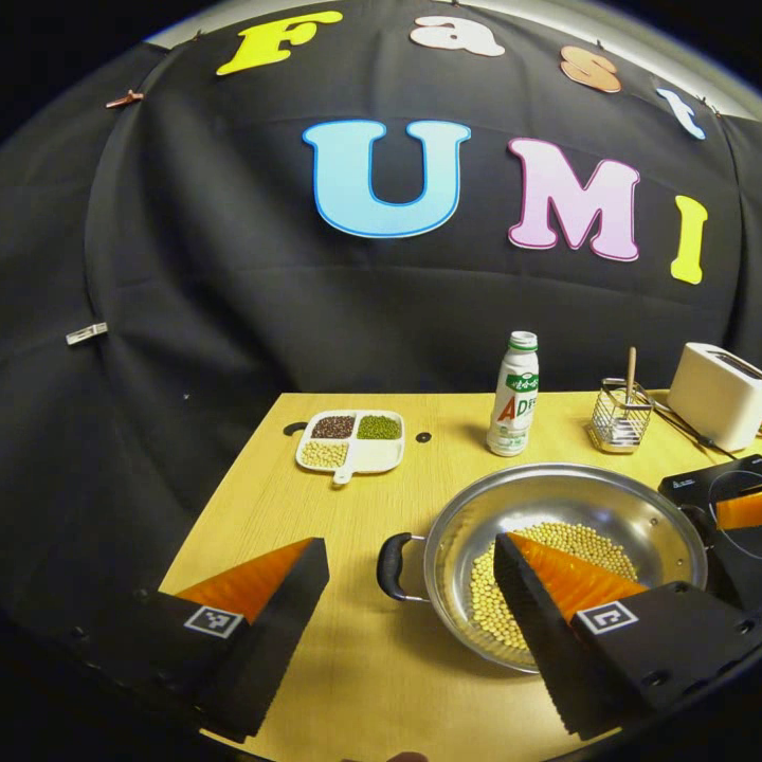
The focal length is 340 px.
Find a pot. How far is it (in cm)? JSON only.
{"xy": [537, 493], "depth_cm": 34.2}
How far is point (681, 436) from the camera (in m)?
0.48
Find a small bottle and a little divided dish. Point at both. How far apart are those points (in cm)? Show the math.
Small bottle: pixel (518, 377), depth ~ 43.2 cm
Little divided dish: pixel (354, 437), depth ~ 50.6 cm
Gap across the image ~ 25.0 cm
Depth gap = 50.6 - 43.2 = 7.4 cm
Straight-line distance = sqrt(gap across the image**2 + depth gap**2) = sqrt(25.0**2 + 7.4**2) = 26.1 cm
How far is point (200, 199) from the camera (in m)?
0.49
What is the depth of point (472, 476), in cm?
44.9
